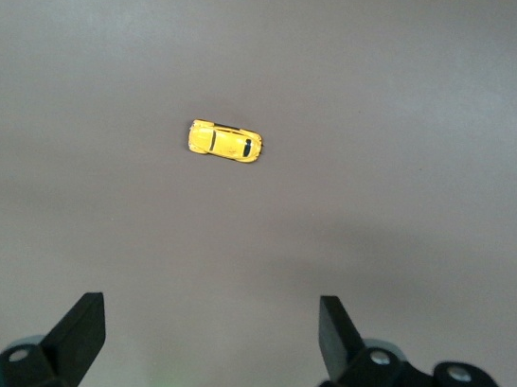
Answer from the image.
Question: Determine the physical width of the yellow beetle car. Measure in centimeters.
Answer: roughly 4.5 cm

Question: how long is the yellow beetle car
Measure in centimeters.
Answer: Approximately 10.5 cm.

